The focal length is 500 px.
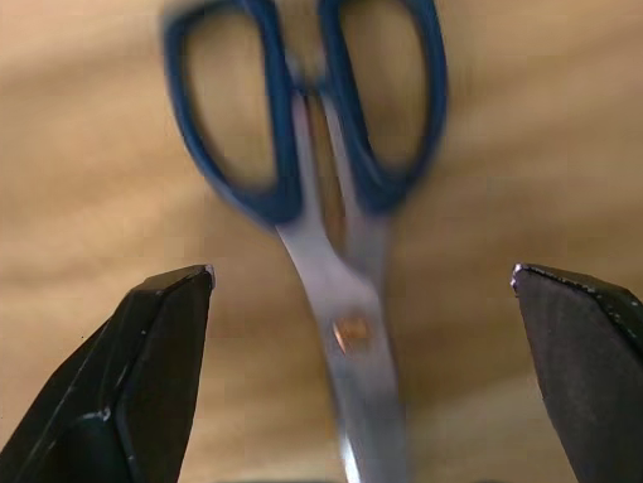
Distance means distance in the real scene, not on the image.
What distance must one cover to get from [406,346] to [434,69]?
8.1 cm

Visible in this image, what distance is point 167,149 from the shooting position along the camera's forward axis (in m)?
0.150

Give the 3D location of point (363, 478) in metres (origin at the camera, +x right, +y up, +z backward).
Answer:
(0.011, -0.061, -0.127)

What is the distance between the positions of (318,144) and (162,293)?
0.079 meters

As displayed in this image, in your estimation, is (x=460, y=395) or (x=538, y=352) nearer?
(x=538, y=352)

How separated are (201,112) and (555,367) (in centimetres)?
11.8

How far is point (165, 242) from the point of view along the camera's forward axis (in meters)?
0.144

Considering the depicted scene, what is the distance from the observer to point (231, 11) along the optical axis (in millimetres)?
155

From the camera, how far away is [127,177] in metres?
0.148

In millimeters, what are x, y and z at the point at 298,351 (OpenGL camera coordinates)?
(-6, -30, -134)

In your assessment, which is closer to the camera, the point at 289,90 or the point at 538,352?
the point at 538,352

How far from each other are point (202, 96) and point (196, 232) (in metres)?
0.043

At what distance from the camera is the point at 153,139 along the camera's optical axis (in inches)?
5.91

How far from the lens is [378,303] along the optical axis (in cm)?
13.5

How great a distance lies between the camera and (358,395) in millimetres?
130

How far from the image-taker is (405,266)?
5.46 inches

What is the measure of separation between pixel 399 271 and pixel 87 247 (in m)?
0.090

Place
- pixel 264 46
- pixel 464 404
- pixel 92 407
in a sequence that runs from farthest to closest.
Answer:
pixel 264 46
pixel 464 404
pixel 92 407

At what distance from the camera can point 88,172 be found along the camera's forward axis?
14.9cm

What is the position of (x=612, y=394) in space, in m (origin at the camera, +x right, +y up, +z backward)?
(0.043, -0.023, -0.073)

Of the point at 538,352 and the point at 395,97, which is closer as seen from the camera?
the point at 538,352

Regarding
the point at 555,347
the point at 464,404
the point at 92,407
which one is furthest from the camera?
the point at 464,404

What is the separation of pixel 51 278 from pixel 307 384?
8.1 centimetres
